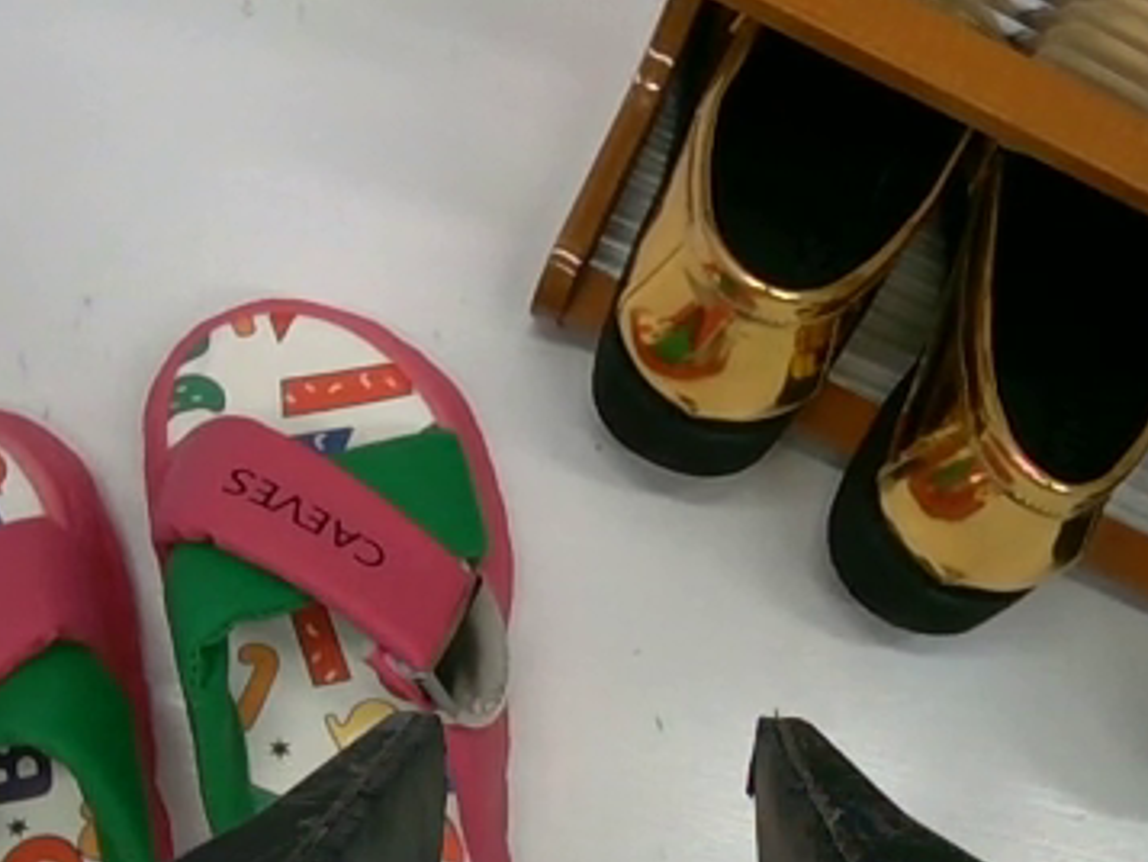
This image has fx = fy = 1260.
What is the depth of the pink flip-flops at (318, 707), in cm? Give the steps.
Physical span ≈ 8.9 cm
Edge pixels: (193, 729), (507, 675)
Apparent span = √((507 - 193)² + (729 - 675)²) = 319 px
Depth = focal length · physical span / apparent span = 1260 · 8.9 / 319 = 35.2 cm
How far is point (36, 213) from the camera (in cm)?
42.9
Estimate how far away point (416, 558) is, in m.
0.353
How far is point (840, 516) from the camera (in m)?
0.421
